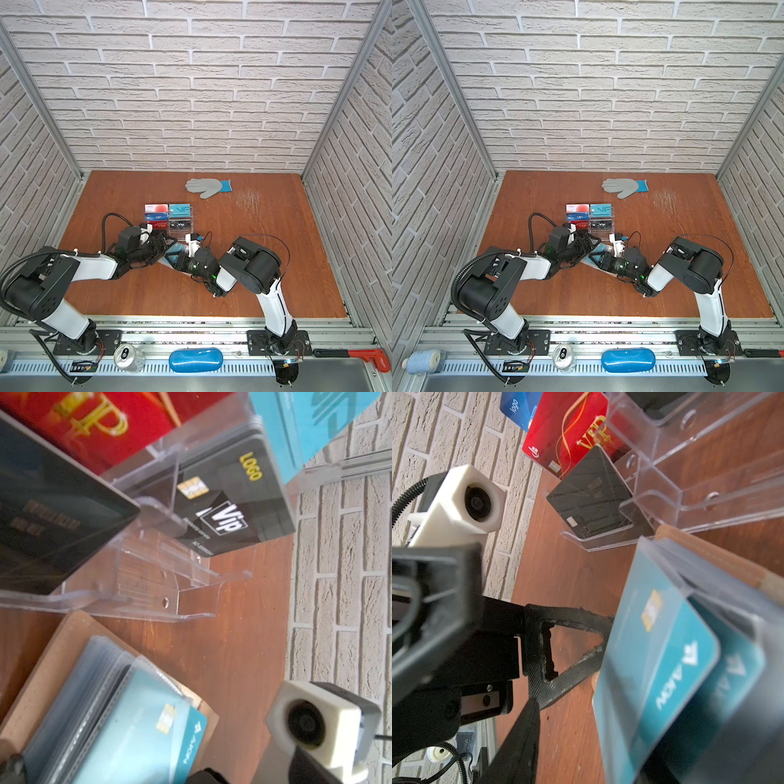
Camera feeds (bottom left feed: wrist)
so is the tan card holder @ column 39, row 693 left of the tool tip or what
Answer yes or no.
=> Yes.
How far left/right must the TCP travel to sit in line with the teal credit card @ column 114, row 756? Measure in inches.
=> Should be 0.6 in to the left.
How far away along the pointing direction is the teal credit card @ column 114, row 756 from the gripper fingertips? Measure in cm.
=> Estimated 0.8 cm.
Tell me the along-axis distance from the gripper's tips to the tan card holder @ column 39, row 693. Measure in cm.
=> 1.7 cm from the fingertips.
